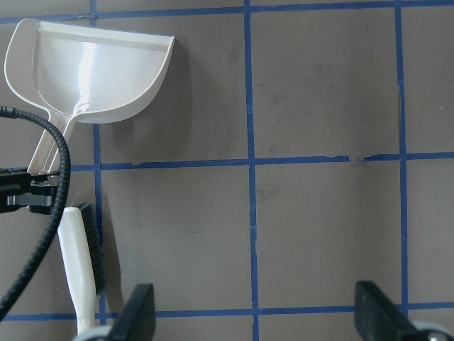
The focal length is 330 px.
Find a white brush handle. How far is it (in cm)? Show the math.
Pixel: (72, 231)
Edge pixels: (66, 207), (90, 327)
Apparent span = sqrt((90 - 66)**2 + (327 - 207)**2) = 122 px
Physical span ~ 17.6 cm
Distance from the camera = focal length * physical span / apparent span = 330 * 17.6 / 122 = 47.6 cm
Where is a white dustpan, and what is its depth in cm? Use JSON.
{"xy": [87, 74], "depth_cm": 51.4}
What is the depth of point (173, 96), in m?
0.515
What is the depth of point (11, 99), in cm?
51.8
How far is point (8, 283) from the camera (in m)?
0.526
